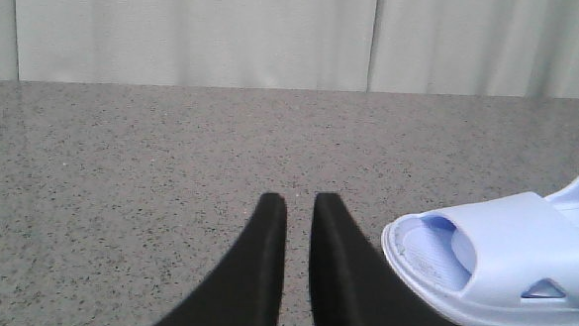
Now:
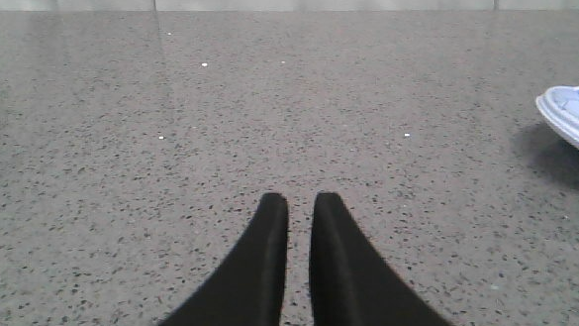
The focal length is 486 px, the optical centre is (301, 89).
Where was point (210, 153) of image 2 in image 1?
[55, 297]
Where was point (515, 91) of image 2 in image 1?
[372, 200]
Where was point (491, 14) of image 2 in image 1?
[362, 98]
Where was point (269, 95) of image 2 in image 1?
[132, 208]
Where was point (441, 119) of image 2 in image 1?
[303, 238]
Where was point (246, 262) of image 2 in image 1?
on the gripper
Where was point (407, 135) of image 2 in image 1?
hidden
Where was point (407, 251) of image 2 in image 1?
out of view
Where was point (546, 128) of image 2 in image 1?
hidden
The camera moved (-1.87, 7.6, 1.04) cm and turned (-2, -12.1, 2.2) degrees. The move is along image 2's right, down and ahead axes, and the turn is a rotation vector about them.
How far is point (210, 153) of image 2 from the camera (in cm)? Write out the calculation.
Same point in image 1: (55, 297)
Lens distortion: small
With the camera's turn undone = (55, 297) rotated by (2, 12.1, -2.2) degrees = (182, 269)
Shift in y = 269 - 153 = 116 px
Pixels from centre = 269 - 89 = 180 px
Depth = (focal length × move down - pixels from centre × move ahead) / shift = (486 × 7.6 - 180 × 1.04) / 116 = (3693.6 - 187.2) / 116 = 3506.4 / 116 = 30.2 cm
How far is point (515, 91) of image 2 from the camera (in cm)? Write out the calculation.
Same point in image 1: (372, 200)
Lens distortion: small
With the camera's turn undone = (372, 200) rotated by (2, 12.1, -2.2) degrees = (485, 183)
Shift in y = 183 - 91 = 92 px
Pixels from centre = 183 - 89 = 94 px
Depth = (focal length × move down - pixels from centre × move ahead) / shift = (486 × 7.6 - 94 × 1.04) / 92 = (3693.6 - 97.76) / 92 = 3595.84 / 92 = 39.1 cm
